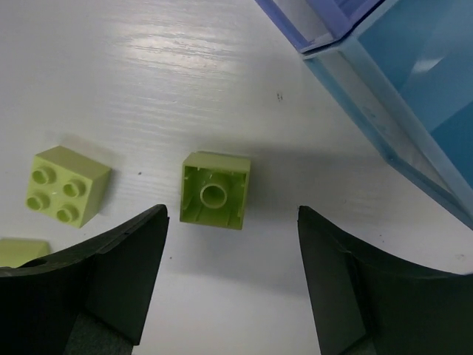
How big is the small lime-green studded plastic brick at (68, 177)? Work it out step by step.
Physical size ≈ 3.5 cm
Opposite edges: (53, 217), (78, 153)
Apparent size = √((78 − 53)² + (217 − 153)²) = 69 px
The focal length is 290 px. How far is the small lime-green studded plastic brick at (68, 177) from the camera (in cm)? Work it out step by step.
Depth = focal length × physical size / apparent size = 290 × 3.5 / 69 = 14.7 cm
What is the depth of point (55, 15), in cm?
13.6
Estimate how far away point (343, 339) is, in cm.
8.2
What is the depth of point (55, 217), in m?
0.148
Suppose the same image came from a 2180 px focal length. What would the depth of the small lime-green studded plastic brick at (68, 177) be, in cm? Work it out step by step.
Depth = focal length × physical size / apparent size = 2180 × 3.5 / 69 = 110.6 cm
